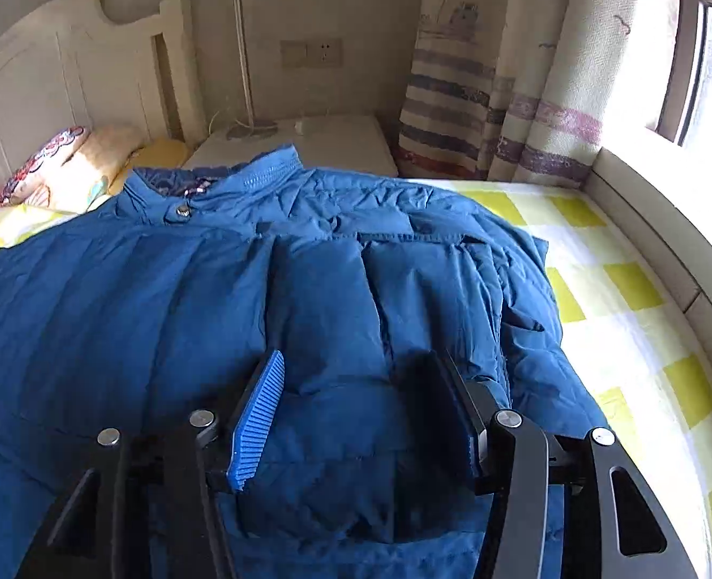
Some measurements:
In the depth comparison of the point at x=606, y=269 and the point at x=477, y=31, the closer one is the point at x=606, y=269.
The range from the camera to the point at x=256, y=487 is 3.6 inches.
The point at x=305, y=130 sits 31.2 inches from the camera.
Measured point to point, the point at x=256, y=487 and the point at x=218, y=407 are 1.3 inches apart.
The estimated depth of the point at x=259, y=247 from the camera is 6.5 inches.
